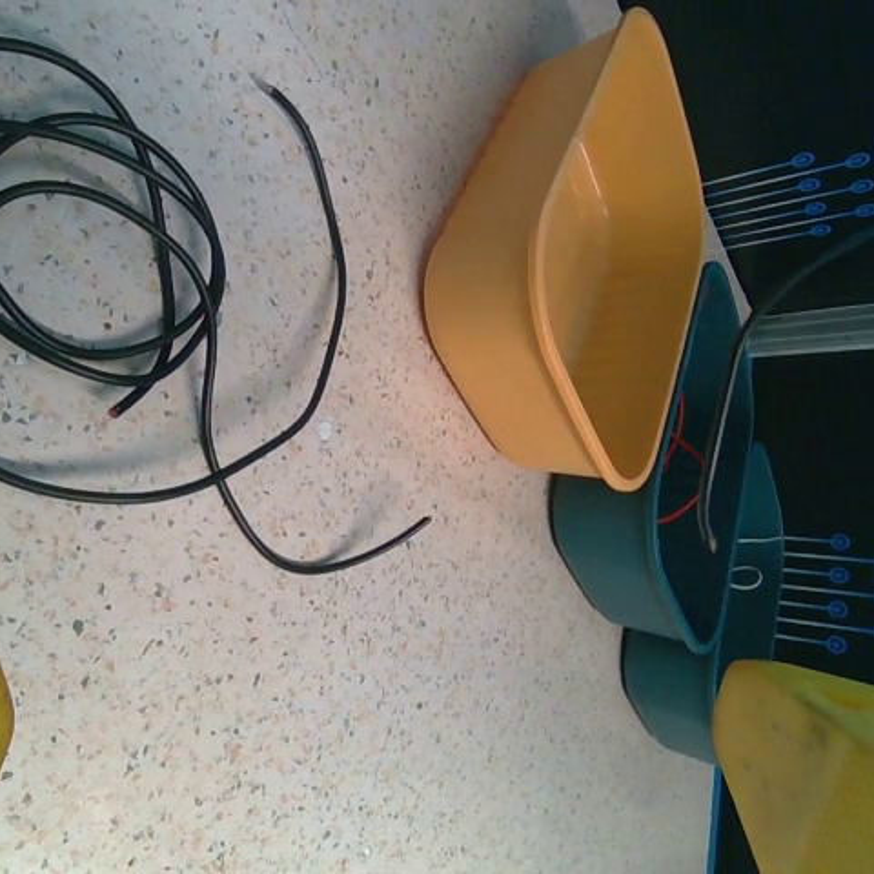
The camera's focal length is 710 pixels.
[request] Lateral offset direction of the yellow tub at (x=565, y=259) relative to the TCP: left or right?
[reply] Right.
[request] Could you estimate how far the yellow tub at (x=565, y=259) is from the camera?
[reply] ~43.6cm.
